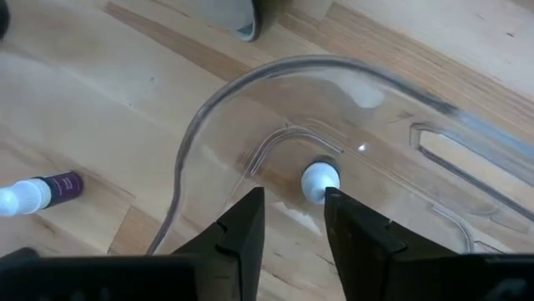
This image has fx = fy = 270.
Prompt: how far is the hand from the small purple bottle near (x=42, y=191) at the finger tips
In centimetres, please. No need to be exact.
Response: 14 cm

